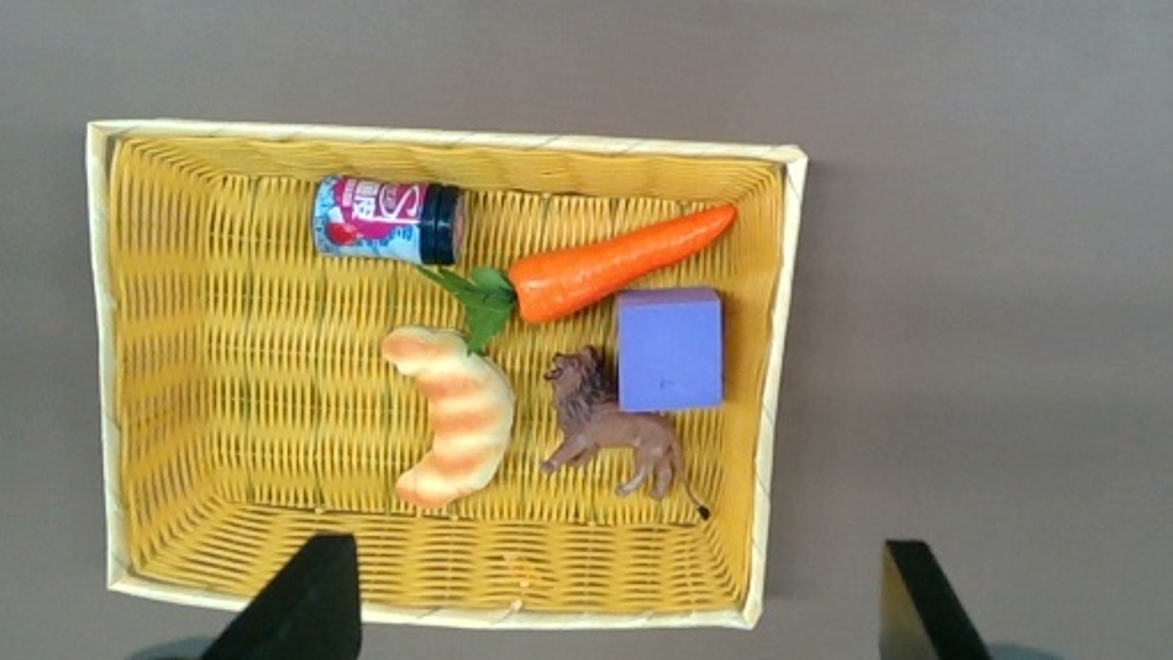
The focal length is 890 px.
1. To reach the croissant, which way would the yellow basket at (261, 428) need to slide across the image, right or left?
Right.
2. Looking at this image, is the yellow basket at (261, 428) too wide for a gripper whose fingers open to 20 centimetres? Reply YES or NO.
YES.
